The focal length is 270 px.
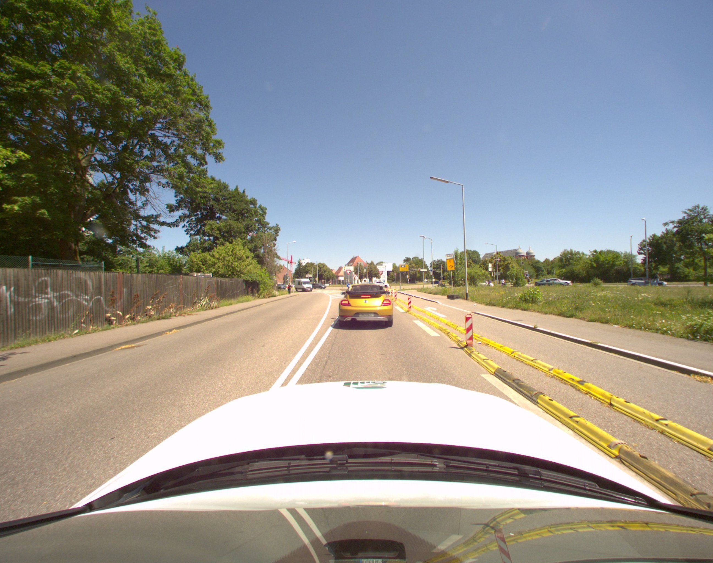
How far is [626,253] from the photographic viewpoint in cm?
6270

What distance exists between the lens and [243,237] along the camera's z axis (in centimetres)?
3305

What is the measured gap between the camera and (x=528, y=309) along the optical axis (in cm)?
1225

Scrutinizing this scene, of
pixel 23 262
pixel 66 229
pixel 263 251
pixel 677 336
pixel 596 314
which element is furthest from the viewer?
pixel 263 251

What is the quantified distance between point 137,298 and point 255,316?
183 inches

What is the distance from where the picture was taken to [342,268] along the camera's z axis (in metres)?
44.2

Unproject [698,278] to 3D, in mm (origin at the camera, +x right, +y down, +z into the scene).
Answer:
(13950, -73, 11055)

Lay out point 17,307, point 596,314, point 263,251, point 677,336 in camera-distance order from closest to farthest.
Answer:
point 677,336, point 17,307, point 596,314, point 263,251

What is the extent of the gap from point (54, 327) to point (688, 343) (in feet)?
53.6

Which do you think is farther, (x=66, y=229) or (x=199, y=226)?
(x=199, y=226)

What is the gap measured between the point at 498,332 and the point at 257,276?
81.5 feet

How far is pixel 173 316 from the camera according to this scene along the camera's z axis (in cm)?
1305

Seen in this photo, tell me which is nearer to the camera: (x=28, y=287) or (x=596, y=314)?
(x=28, y=287)

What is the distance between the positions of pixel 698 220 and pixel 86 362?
58848 mm

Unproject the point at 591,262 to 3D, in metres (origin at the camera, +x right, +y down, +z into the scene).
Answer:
(52.01, -3.80, 60.41)

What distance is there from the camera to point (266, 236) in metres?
36.0

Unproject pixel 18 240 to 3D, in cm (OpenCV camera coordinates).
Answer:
(-2145, -246, 1671)

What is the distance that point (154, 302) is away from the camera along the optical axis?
1230 centimetres

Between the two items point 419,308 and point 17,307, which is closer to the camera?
point 17,307

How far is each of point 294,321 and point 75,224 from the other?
17.1 metres

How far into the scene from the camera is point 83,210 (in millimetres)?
17513

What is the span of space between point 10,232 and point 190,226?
20.9 m

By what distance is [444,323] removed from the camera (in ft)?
30.8
